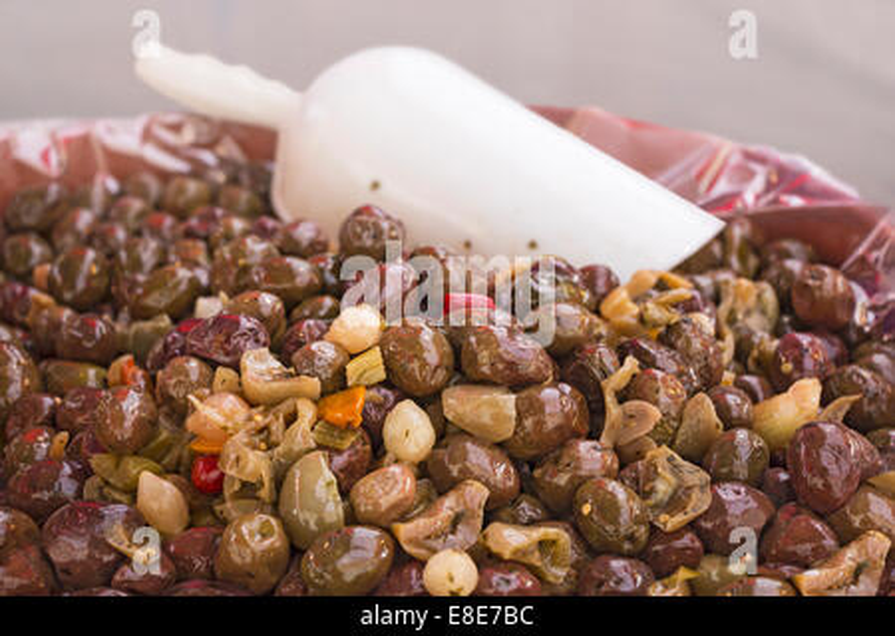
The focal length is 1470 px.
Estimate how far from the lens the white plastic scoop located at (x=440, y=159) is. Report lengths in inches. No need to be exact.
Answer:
21 inches
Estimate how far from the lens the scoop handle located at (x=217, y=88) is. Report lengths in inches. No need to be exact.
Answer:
23 inches
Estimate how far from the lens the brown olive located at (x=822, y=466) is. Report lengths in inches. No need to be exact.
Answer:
15 inches
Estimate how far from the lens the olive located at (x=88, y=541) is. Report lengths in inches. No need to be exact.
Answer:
14 inches
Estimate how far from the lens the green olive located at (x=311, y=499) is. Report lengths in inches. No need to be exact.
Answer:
14 inches
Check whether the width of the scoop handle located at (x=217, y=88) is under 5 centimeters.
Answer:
yes
